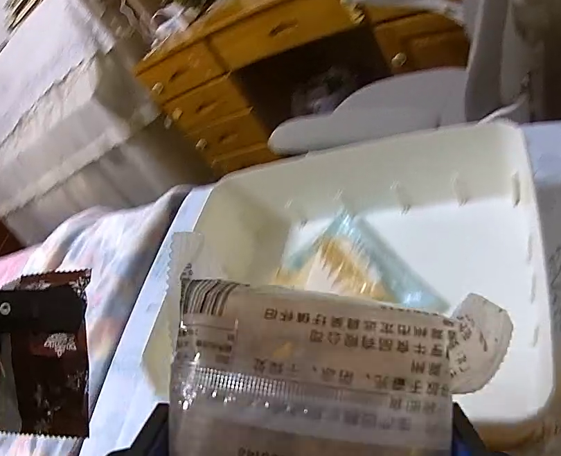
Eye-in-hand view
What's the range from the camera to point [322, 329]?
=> Approx. 9.7 centimetres.
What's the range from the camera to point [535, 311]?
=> Approx. 26.4 centimetres.
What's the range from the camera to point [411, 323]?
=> Approx. 9.5 centimetres.
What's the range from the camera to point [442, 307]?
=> Approx. 32.6 centimetres.
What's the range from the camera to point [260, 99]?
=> Approx. 148.0 centimetres.
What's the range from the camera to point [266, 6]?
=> Approx. 112.6 centimetres.
